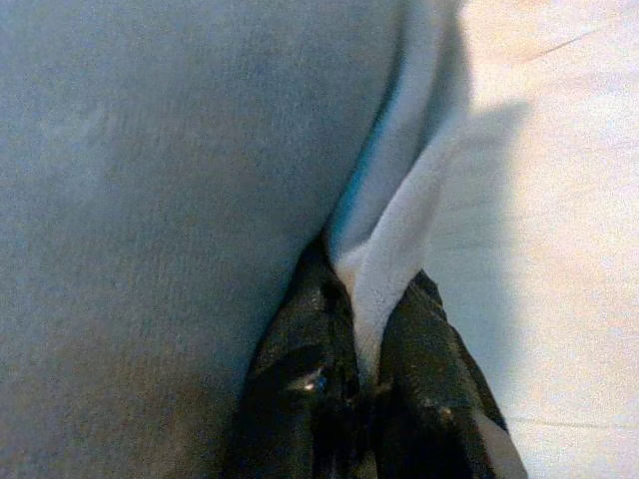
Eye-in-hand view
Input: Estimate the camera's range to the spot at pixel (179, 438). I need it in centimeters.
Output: 6.1cm or so.
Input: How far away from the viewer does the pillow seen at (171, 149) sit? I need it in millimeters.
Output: It's 66mm away.
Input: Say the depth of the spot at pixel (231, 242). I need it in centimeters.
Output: Roughly 7.0cm from the viewpoint.
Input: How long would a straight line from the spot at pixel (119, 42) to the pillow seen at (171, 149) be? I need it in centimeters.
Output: I get 2.2cm.
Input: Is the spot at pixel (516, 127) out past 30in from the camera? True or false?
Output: False
